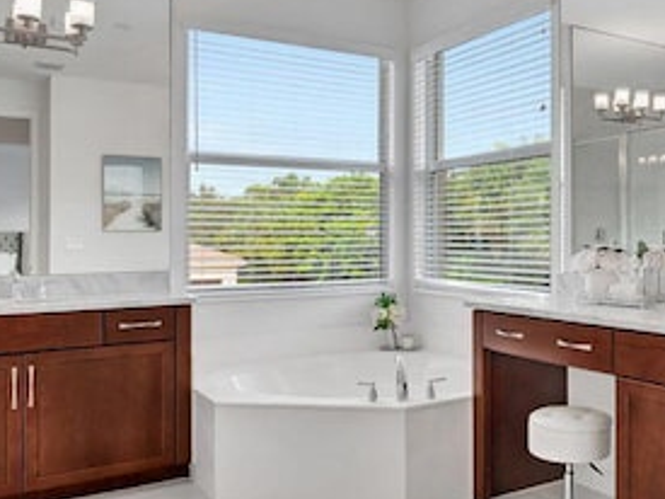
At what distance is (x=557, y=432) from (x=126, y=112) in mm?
2702

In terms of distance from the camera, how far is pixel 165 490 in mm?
3691

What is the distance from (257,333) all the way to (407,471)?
57.6 inches

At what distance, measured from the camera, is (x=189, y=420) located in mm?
3782

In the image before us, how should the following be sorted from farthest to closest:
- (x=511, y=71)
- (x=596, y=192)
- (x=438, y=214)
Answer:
(x=438, y=214), (x=511, y=71), (x=596, y=192)

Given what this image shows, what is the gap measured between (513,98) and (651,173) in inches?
41.9

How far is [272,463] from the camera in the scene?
3.33m

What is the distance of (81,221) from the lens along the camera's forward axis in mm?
3977

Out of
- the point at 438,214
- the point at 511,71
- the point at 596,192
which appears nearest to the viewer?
the point at 596,192

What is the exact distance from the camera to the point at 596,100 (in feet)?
10.4

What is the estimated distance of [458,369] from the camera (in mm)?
3983

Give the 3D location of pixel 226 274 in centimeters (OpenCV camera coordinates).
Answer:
(-56, 14, 430)

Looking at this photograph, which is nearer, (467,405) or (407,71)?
(467,405)

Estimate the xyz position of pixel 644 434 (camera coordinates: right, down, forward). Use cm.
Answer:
(105, 62, 232)

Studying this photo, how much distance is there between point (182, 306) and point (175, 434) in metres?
0.62

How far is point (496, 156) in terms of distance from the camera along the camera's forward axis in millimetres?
3870

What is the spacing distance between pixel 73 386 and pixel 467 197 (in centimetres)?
220

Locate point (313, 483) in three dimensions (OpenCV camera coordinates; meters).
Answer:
(-0.06, 1.01, 3.26)

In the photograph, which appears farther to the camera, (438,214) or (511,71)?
(438,214)

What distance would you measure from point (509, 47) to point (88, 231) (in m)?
2.34

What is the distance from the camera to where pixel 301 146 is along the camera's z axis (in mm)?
4487

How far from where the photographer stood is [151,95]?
13.4ft

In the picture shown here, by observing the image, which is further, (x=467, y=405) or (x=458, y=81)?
(x=458, y=81)
